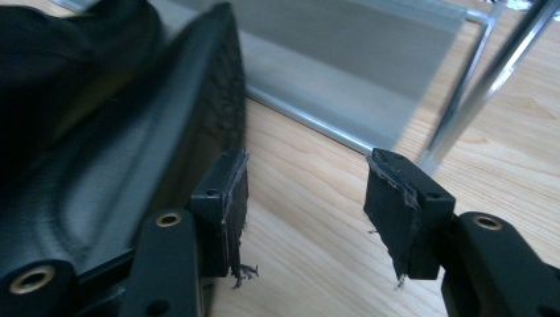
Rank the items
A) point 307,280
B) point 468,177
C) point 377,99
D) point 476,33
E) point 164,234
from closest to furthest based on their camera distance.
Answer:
point 164,234 < point 307,280 < point 468,177 < point 377,99 < point 476,33

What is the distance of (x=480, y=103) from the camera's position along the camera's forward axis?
0.152 metres

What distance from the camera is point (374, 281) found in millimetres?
179

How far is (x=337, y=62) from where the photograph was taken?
298mm

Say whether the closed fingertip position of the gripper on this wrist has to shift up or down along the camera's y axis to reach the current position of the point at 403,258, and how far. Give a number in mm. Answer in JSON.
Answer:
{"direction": "down", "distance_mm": 21}

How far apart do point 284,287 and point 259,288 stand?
0.015m

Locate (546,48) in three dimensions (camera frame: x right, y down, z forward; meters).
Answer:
(0.294, -0.121, 0.315)

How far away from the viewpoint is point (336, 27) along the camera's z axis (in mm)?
334

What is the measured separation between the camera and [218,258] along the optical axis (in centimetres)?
7.5

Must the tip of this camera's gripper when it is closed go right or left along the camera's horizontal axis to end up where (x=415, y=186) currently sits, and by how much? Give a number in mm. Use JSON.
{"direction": "right", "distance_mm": 27}

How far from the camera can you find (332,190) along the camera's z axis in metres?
0.215

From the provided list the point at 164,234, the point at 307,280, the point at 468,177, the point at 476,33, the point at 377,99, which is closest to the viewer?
the point at 164,234

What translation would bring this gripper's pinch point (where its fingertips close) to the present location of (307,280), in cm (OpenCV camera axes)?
(0.8, 7.0, 6.7)

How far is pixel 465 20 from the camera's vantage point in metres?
0.347

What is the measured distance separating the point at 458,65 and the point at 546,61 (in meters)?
0.096

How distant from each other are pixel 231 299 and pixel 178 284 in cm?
13.7

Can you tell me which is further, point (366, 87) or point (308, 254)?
point (366, 87)

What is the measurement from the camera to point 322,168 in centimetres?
22.6

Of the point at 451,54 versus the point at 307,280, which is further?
the point at 451,54

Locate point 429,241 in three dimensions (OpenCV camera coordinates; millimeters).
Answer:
(38, 21, 73)

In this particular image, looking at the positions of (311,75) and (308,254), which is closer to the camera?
(308,254)

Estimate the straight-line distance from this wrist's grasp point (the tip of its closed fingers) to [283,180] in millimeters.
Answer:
109

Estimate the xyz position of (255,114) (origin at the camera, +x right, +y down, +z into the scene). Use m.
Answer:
(-0.021, -0.039, 0.258)

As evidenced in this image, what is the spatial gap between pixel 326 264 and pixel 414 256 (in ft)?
0.387

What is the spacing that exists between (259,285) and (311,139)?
0.122 metres

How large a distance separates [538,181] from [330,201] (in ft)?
0.537

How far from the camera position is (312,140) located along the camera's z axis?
24.2 centimetres
